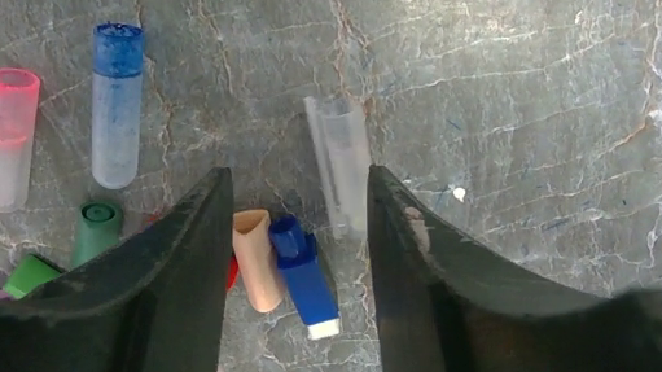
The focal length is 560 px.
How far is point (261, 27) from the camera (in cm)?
14.4
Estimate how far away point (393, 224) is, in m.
0.100
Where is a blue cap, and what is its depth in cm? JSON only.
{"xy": [117, 38], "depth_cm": 13.1}
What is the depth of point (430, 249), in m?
0.090
